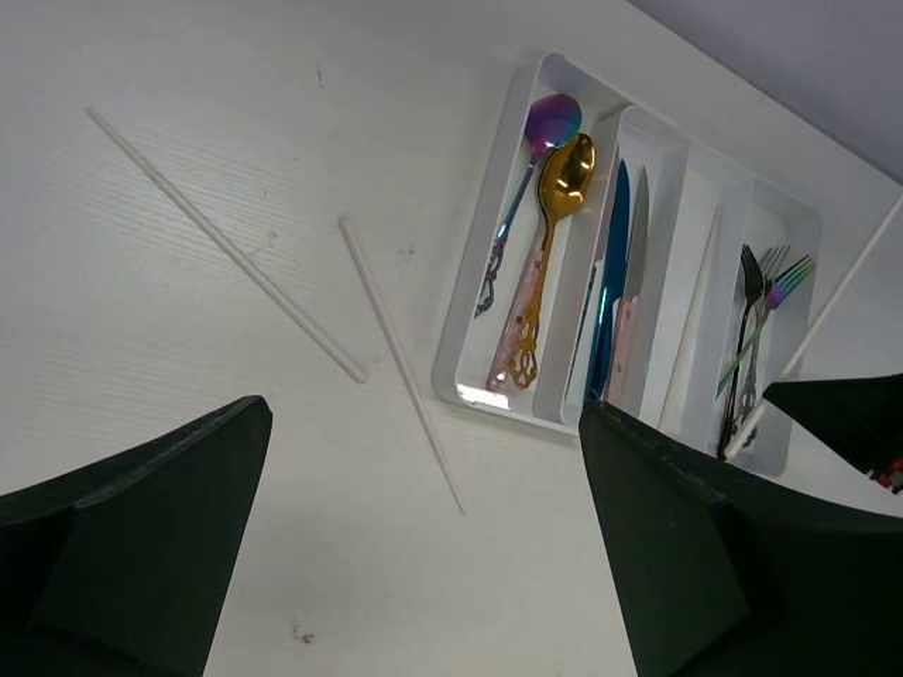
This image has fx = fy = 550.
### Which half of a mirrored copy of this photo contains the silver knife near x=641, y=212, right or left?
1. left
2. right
1.

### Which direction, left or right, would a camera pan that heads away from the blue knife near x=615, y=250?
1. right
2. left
2.

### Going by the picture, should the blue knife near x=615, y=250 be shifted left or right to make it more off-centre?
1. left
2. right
2.

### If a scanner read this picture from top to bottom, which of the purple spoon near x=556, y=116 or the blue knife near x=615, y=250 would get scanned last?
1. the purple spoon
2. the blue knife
2.

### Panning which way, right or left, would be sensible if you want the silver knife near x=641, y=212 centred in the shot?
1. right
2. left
1.

